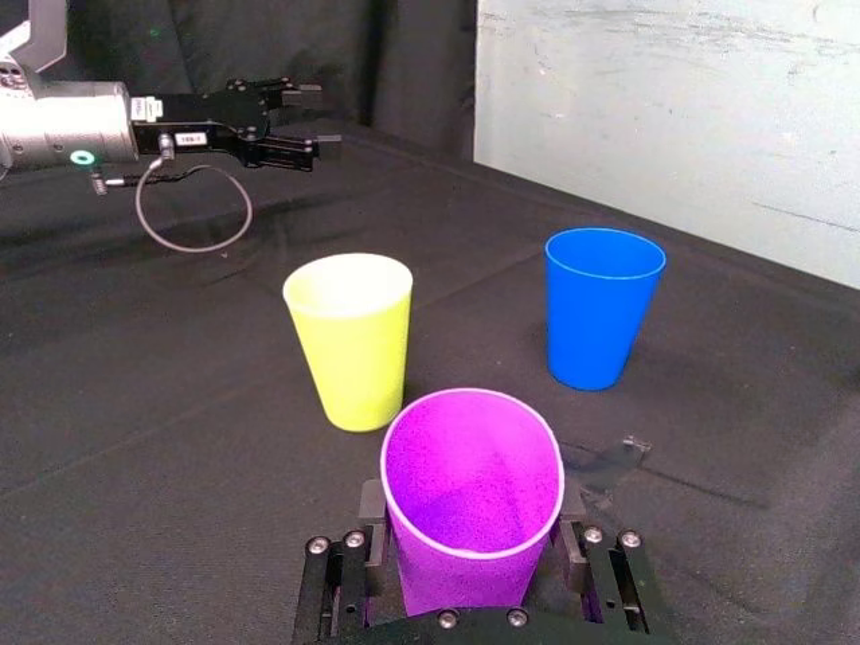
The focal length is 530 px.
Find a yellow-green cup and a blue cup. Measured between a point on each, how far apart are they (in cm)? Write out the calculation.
Yellow-green cup: pixel (354, 386), depth ≈ 26.6 cm
Blue cup: pixel (616, 292), depth ≈ 26.7 cm
Offset in the image plane ≈ 14.0 cm
Depth offset = 26.7 - 26.6 = 0.1 cm
Total distance = √(offset in the image plane² + depth offset²) = √(14.0² + 0.1²) = 14.0 cm
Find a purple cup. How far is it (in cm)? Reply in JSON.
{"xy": [470, 462], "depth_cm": 18.9}
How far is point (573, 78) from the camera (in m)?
0.833
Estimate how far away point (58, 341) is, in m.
0.367
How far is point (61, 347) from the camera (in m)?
0.363
